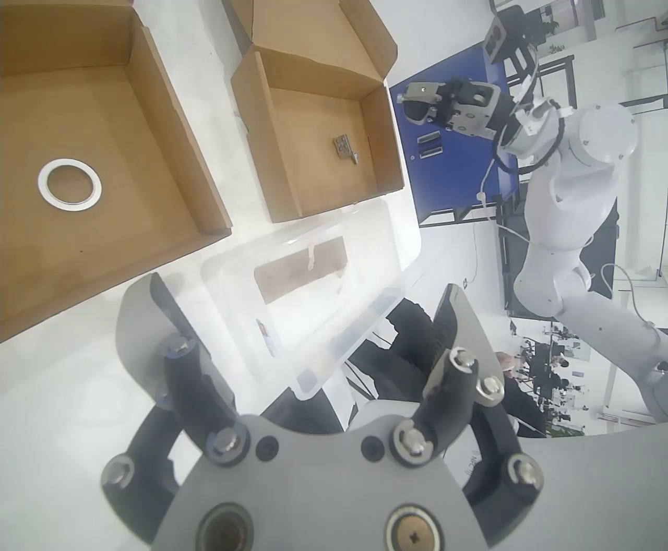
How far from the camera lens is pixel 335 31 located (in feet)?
1.401

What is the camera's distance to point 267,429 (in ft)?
0.200

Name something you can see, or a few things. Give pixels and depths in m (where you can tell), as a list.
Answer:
- faint engraved marking (474, 460)
- small sticker (263, 328): 0.324 m

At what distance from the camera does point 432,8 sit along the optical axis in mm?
2570

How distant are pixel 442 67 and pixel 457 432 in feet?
4.616

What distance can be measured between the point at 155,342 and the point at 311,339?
0.390 m

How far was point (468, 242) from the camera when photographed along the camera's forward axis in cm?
333.7

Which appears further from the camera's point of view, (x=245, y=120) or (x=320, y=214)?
(x=320, y=214)

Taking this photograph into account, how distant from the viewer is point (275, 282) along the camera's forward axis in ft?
1.319

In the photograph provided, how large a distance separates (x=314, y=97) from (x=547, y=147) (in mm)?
376

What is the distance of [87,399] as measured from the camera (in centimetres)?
24.1

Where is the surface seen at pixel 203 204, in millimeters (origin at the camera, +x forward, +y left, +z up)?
(281, 138, 81)

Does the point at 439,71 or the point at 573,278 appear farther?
the point at 439,71

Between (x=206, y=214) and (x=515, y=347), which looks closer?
(x=206, y=214)

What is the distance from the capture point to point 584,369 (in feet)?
15.152

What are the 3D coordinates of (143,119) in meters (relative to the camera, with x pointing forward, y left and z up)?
(0.266, 0.203, 0.174)

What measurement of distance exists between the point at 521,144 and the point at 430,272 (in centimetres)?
236.8

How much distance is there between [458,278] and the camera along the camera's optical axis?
3081 millimetres
